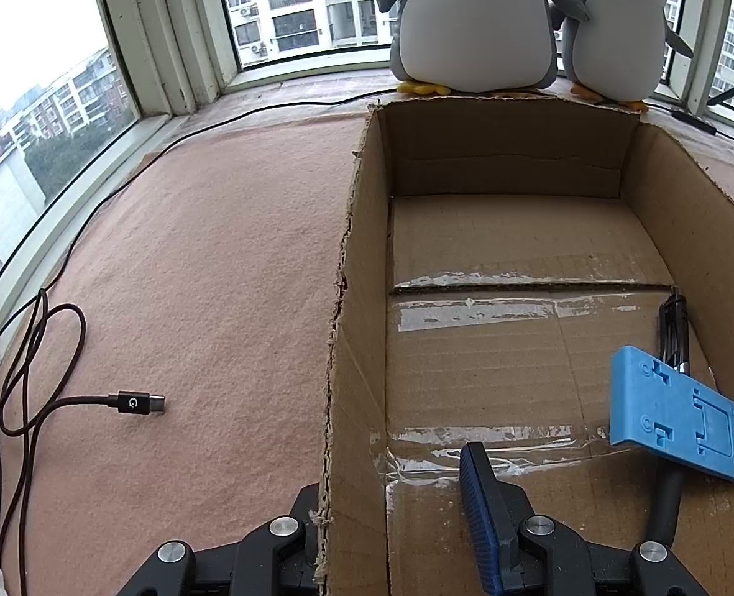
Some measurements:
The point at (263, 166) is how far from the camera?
29.4cm
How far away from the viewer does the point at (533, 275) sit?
17.2cm
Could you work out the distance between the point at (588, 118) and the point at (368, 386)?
19.3cm
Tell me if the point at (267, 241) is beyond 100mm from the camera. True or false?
True
